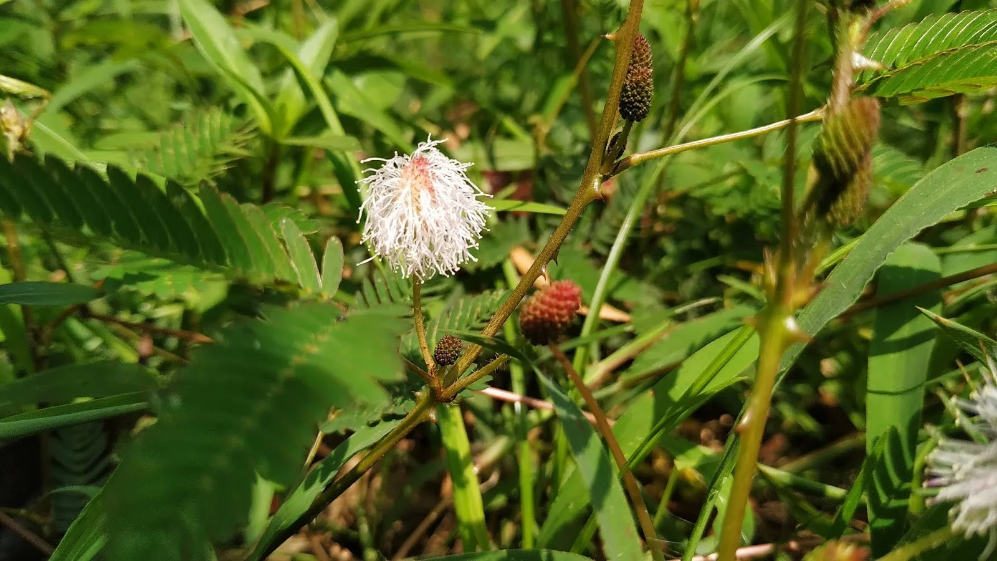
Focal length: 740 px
**Question:** I need the width of the white fluffy flower head @ (x=423, y=212). (Unit: cm) Return JSON.
**Answer:** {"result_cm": 1.7}

**Question:** Find the true width of the green leaf @ (x=898, y=388). (Unit: cm) Return JSON.
**Answer:** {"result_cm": 0.8}

**Question:** The grass blade @ (x=596, y=477) width? (Unit: cm) Return JSON.
**Answer:** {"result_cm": 0.7}

**Question:** Give me the depth of the white fluffy flower head @ (x=423, y=212). (Unit: cm) Return JSON.
**Answer:** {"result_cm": 9.6}

**Question:** The grass blade @ (x=596, y=477) — depth? (Unit: cm) Return JSON.
**Answer:** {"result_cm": 9.2}

